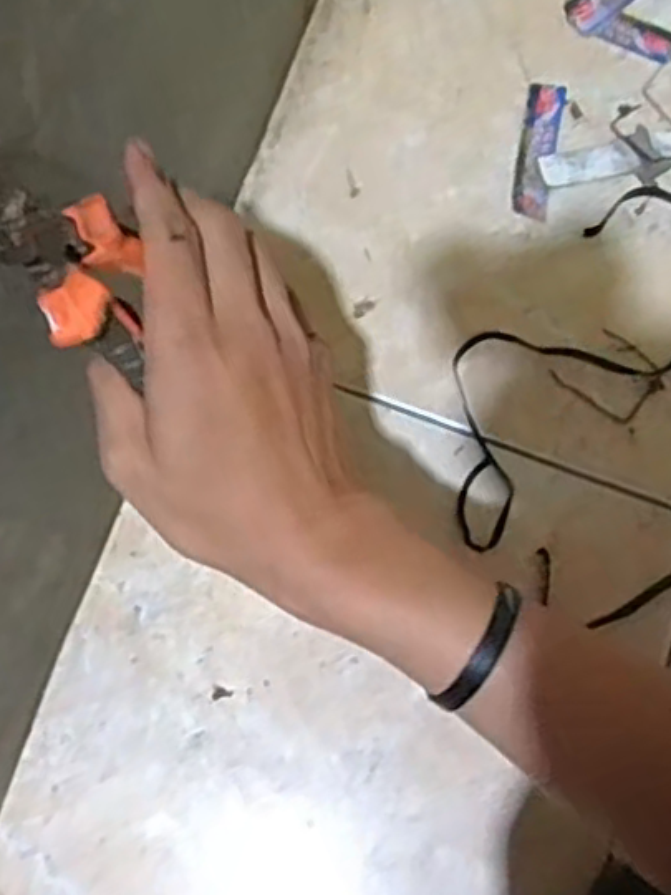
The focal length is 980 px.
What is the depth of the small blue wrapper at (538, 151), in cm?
63.3
